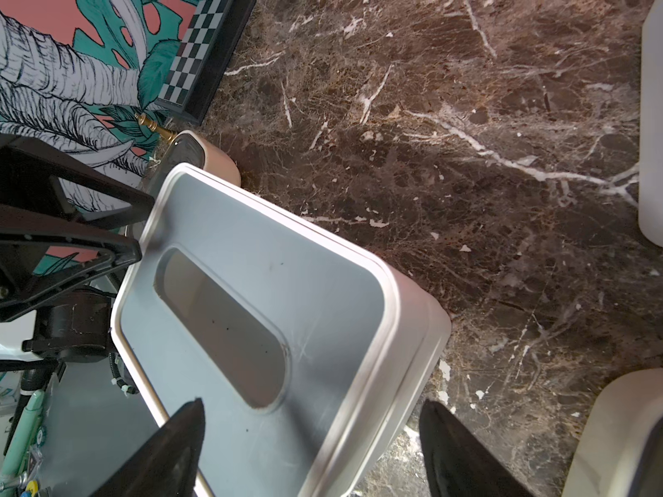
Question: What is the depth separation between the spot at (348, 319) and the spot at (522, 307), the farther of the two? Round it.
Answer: 5 in.

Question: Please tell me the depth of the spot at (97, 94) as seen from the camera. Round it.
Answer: 20 in.

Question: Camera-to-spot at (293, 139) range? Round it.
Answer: 15 in.

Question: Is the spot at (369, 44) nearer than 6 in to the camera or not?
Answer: No.

